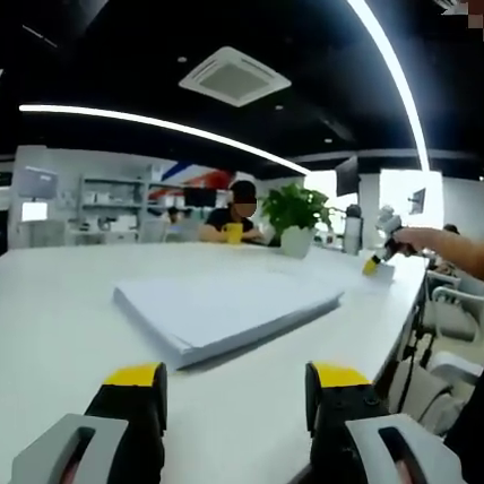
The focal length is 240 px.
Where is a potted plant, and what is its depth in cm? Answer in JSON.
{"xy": [293, 208], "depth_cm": 93.4}
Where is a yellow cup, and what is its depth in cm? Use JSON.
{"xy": [233, 228], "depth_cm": 136.9}
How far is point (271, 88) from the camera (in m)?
2.153
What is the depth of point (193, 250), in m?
1.025
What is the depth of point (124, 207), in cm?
490.5
